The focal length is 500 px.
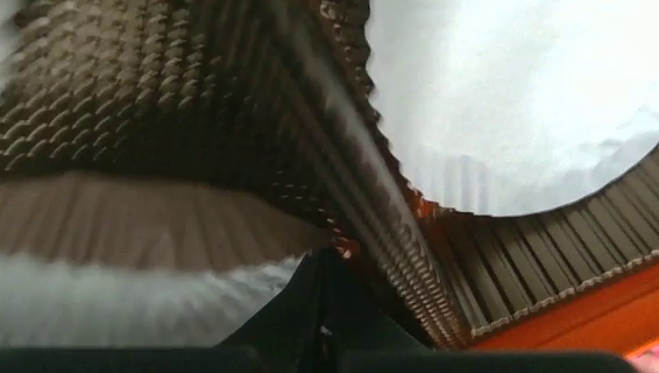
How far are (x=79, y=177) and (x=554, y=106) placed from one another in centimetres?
12.7

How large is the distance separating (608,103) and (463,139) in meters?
0.044

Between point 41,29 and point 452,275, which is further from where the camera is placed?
point 452,275

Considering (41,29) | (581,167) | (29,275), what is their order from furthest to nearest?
1. (581,167)
2. (29,275)
3. (41,29)

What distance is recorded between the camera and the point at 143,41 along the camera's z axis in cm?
11.1

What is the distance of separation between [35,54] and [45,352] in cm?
9.6

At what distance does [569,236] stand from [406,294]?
0.182 feet

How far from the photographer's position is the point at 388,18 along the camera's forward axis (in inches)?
4.67

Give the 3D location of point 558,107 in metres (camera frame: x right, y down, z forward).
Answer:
(0.064, -0.022, 0.139)

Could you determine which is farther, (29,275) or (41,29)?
(29,275)

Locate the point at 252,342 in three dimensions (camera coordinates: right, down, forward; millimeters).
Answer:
(-13, 26, 82)

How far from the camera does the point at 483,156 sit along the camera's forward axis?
0.142 metres

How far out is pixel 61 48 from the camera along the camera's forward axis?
0.109 metres

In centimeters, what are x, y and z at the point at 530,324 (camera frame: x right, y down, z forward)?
(6.1, 4.2, 15.1)

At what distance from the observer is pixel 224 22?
0.110 m

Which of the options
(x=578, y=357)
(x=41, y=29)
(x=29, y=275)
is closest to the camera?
(x=578, y=357)

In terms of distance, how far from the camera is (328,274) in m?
0.120

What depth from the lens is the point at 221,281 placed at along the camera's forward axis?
13.4 centimetres

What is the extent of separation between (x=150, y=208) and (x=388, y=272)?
0.066 metres

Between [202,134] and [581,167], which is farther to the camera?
[581,167]

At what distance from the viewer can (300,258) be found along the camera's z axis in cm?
13.6

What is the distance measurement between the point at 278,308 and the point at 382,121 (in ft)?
0.187

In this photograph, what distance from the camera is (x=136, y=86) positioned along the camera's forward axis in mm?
116
